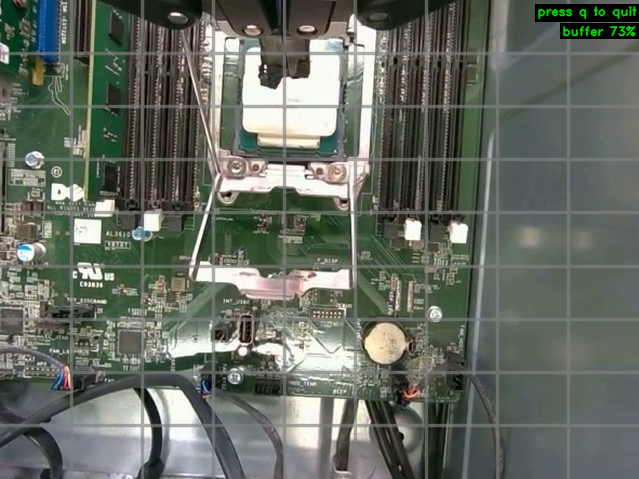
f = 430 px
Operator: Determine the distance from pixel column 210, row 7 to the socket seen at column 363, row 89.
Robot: About 11.2cm.
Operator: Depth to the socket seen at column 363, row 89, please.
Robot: About 20.0cm.
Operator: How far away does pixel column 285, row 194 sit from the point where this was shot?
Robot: About 20.3cm.
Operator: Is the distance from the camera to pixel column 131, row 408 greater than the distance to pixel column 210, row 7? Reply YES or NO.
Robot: YES.
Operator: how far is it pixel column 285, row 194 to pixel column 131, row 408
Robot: About 13.8cm.
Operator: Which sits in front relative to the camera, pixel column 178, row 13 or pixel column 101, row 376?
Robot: Pixel column 178, row 13.
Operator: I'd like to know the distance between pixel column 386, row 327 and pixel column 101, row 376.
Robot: About 14.0cm.
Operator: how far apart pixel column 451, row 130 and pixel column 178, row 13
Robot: About 13.5cm.
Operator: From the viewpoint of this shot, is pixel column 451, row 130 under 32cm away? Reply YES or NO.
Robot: YES.
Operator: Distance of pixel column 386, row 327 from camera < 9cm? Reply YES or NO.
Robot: NO.
